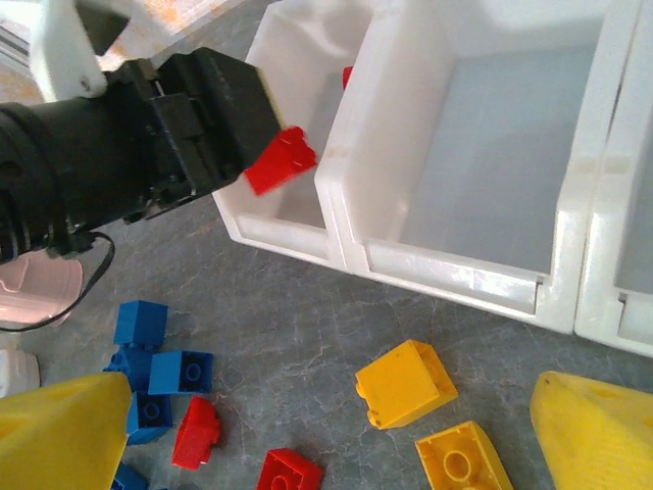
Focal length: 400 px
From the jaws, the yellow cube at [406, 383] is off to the right as seen in the photo.
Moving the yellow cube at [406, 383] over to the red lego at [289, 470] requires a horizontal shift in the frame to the left.
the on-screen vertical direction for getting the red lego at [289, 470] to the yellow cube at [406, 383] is up
